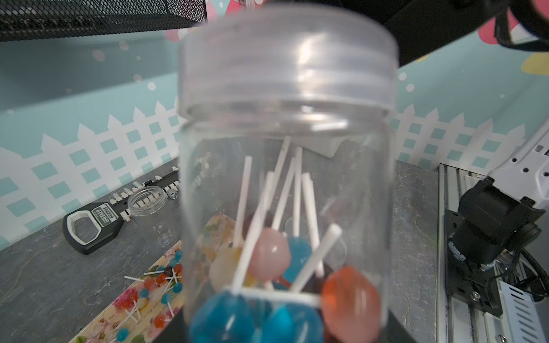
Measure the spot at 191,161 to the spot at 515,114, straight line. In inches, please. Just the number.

29.1

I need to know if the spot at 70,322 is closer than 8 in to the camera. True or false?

False

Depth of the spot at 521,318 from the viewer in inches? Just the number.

11.5

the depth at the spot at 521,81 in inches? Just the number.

17.0

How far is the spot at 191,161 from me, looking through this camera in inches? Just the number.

2.5

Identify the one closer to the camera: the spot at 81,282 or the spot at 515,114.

spot at 81,282

